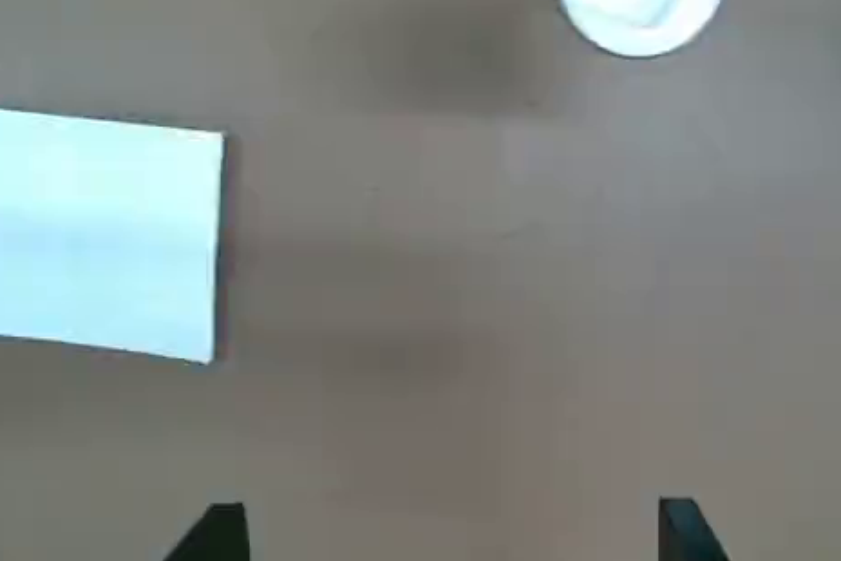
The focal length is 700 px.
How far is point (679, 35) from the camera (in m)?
0.60
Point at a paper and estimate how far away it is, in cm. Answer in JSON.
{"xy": [67, 228], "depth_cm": 64.5}
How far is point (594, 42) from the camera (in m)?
0.61
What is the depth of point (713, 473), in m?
0.65
